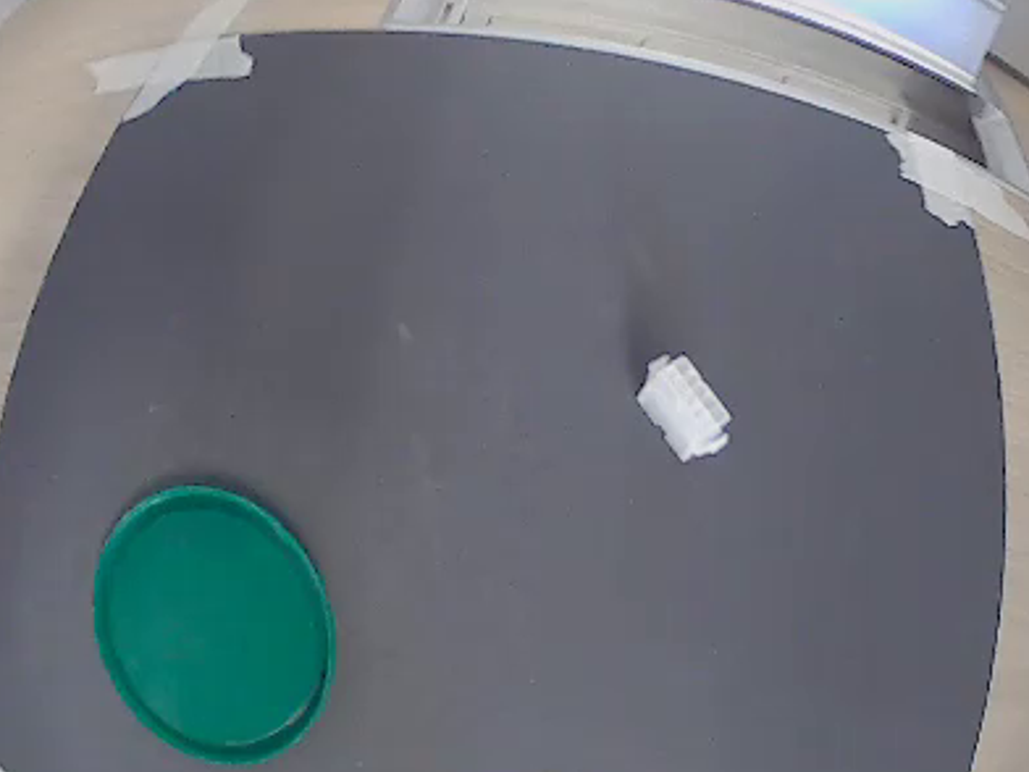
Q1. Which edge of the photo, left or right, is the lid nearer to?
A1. Left.

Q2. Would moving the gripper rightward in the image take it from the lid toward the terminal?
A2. Yes.

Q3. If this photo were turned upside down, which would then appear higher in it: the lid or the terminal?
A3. The lid.

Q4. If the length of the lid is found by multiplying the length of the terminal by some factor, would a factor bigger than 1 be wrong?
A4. No.

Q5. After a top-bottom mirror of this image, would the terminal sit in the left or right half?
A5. Right.

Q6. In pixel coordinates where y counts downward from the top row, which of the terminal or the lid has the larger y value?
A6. The lid.

